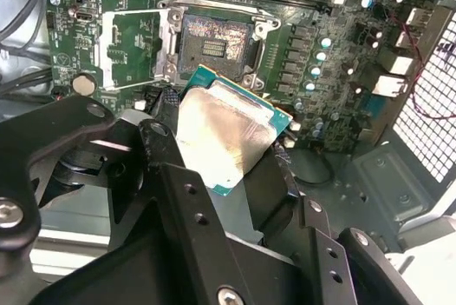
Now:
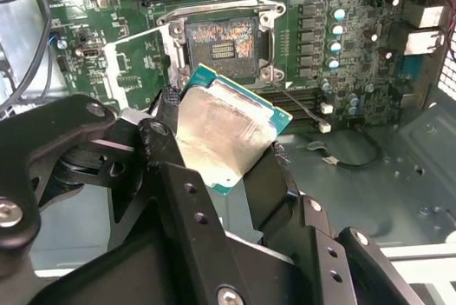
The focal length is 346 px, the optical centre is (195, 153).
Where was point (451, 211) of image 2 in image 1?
[384, 237]
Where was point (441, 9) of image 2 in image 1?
[411, 61]
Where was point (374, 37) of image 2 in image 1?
[349, 71]
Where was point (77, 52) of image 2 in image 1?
[70, 12]
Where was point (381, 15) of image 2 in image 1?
[359, 53]
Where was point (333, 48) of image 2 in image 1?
[313, 72]
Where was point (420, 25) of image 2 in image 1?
[390, 70]
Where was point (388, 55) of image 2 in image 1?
[358, 90]
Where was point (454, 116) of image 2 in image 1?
[401, 156]
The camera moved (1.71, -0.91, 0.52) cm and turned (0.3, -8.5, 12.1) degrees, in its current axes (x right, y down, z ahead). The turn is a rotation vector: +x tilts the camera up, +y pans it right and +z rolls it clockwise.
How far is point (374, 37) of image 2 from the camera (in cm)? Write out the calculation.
In image 1: (349, 71)
Lens distortion: small
Without the rotation = (349, 71) rotated by (-0.3, 8.5, -12.1) degrees = (392, 28)
Disparity in x = 392 - 374 = 18 px
Pixels from centre = 392 - 195 = 197 px
Depth = (focal length * move right - pixels from centre * move ahead) / disparity = (346 * 1.71 - 197 * 0.52) / 18 = (591.66 - 102.44) / 18 = 489.22 / 18 = 27.2 cm
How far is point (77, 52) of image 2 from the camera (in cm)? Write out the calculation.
In image 1: (70, 12)
Lens distortion: small
Without the rotation = (70, 12) rotated by (-0.3, 8.5, -12.1) degrees = (100, 43)
Disparity in x = 100 - 77 = 23 px
Pixels from centre = 100 - 195 = -95 px
Depth = (focal length * move right - pixels from centre * move ahead) / disparity = (346 * 1.71 - (-95) * 0.52) / 23 = (591.66 - (-49.4)) / 23 = 641.06 / 23 = 27.9 cm
